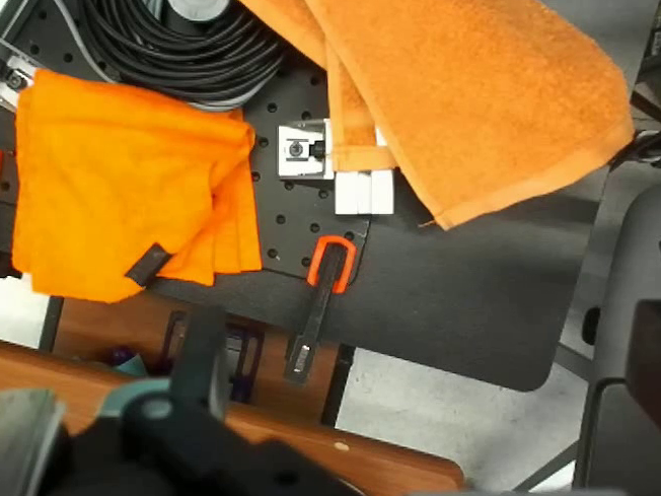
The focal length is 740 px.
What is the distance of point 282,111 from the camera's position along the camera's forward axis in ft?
1.743

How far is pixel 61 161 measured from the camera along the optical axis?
0.512 m

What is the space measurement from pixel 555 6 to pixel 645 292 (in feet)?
1.047

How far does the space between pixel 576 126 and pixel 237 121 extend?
0.214 metres

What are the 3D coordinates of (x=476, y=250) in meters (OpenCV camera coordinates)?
(0.106, 0.001, 0.546)

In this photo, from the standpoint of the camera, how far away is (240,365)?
123.0cm

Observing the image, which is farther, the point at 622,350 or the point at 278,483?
the point at 622,350

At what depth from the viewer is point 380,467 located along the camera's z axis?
1.827 feet

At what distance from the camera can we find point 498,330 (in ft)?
1.804

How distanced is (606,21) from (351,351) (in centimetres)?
81.8

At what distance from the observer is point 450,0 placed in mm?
429

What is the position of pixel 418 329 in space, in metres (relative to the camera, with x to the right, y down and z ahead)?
(0.064, 0.060, 0.551)

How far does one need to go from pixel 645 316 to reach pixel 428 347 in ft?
1.310

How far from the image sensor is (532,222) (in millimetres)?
545

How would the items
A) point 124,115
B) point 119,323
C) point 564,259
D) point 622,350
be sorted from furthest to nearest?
1. point 119,323
2. point 622,350
3. point 564,259
4. point 124,115

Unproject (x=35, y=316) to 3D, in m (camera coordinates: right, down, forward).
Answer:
(-0.548, 0.128, 1.358)

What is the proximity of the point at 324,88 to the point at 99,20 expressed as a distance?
0.160 meters

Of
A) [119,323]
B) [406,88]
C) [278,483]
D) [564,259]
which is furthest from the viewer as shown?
[119,323]

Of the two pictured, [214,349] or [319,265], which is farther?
[319,265]

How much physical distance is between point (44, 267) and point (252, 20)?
22.8 centimetres

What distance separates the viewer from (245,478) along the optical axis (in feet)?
0.294

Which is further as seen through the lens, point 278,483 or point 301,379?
point 301,379

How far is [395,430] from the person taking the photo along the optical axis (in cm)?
134.4
